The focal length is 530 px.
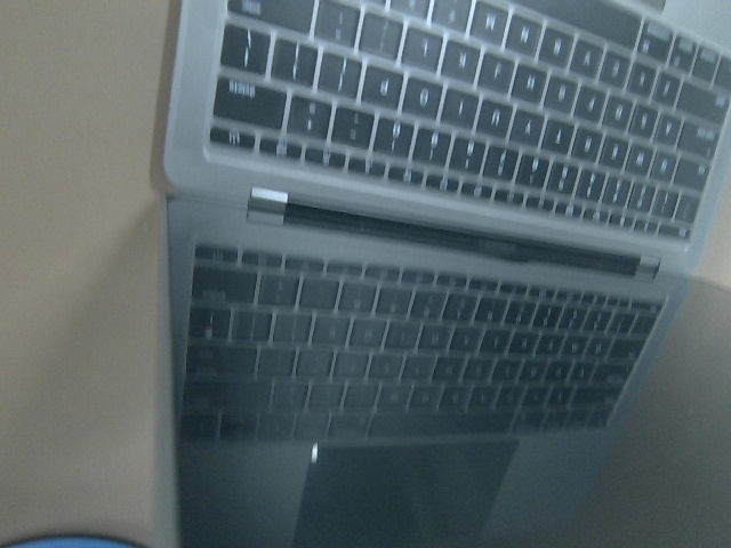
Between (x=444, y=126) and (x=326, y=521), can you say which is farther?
(x=444, y=126)

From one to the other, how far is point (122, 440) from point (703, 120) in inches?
13.17

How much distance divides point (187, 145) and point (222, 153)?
13mm

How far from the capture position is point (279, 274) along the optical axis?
151 millimetres

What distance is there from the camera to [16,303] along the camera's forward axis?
19.9 centimetres

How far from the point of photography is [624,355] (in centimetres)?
19.6

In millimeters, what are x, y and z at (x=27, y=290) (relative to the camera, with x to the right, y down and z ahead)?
(-127, 5, 199)

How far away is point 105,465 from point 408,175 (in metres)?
0.180

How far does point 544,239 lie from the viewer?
27.1 cm

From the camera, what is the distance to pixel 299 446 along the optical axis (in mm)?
181

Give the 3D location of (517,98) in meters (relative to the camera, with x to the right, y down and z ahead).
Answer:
(0.070, -0.082, 0.244)

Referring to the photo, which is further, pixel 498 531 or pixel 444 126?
pixel 444 126

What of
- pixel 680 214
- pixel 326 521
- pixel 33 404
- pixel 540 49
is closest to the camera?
pixel 326 521

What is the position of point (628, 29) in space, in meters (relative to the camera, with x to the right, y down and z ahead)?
(0.128, -0.121, 0.257)

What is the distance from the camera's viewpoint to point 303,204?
22.1cm

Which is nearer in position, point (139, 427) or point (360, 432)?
point (360, 432)

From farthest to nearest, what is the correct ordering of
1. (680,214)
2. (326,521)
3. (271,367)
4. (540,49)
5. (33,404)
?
1. (680,214)
2. (540,49)
3. (33,404)
4. (271,367)
5. (326,521)

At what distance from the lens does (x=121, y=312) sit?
0.213m

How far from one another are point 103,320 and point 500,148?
0.616 ft

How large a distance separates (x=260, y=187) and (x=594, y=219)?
6.91 inches

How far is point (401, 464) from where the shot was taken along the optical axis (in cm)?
19.0

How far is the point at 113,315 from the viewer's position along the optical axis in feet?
0.697

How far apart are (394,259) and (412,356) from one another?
0.044 meters
